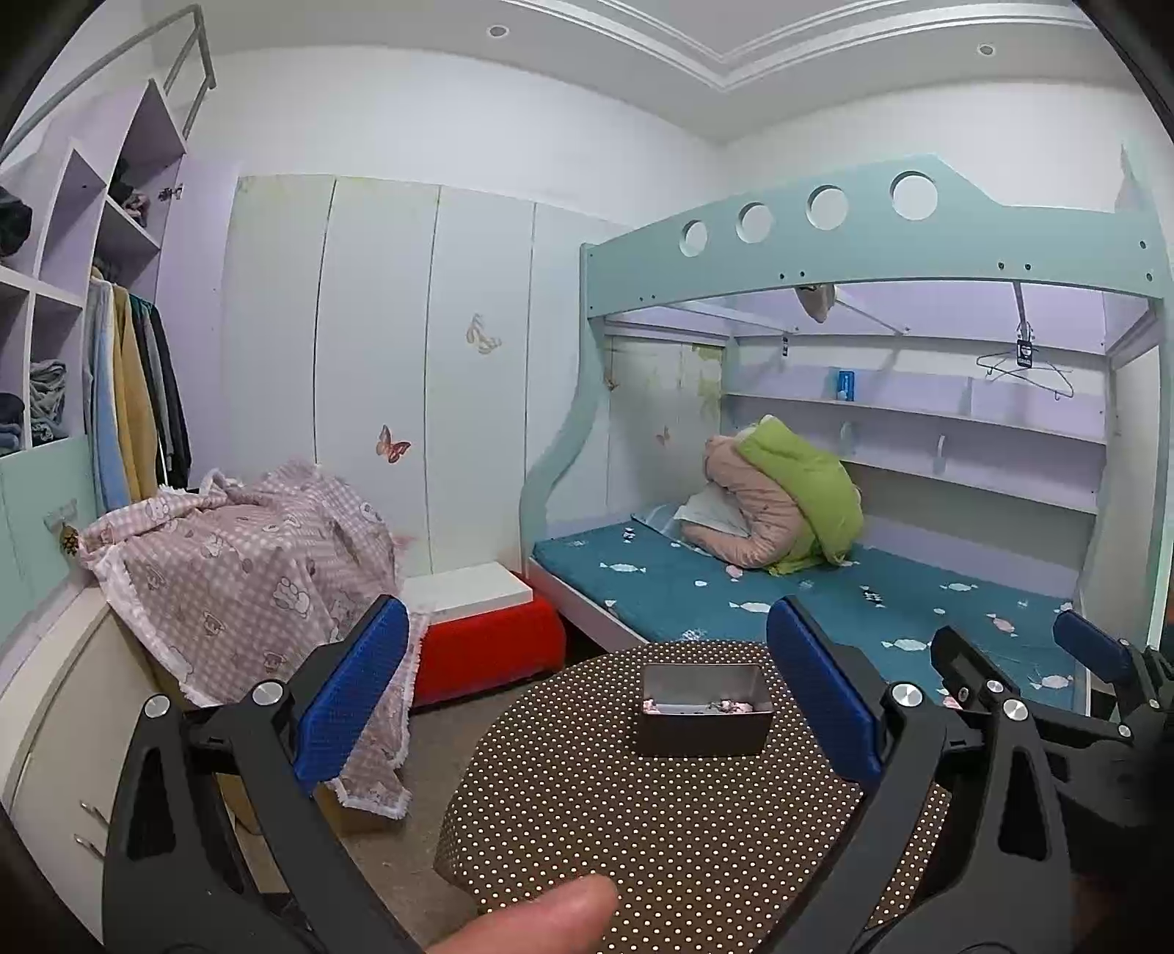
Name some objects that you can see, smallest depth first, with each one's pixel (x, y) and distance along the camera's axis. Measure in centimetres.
1. dark rectangular box: [675, 718], 40.1 cm
2. red storage ottoman: [470, 654], 134.6 cm
3. white flat box: [459, 594], 144.2 cm
4. pink quilt: [775, 522], 148.9 cm
5. green quilt: [816, 479], 150.7 cm

